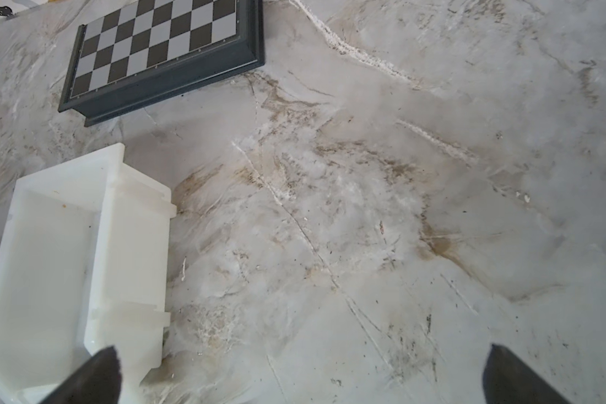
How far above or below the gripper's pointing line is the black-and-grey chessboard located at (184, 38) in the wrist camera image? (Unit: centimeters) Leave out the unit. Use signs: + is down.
-1.5

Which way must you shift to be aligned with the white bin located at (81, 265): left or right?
left

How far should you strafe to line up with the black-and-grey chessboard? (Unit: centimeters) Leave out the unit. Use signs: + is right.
-12.0

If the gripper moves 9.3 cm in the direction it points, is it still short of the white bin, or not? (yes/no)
Yes.

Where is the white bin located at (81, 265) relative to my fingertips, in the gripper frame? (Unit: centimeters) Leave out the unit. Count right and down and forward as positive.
-21.3, 16.4, 21.9

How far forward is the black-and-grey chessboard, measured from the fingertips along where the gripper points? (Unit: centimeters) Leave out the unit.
33.9

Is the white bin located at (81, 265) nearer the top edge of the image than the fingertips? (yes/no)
Yes.

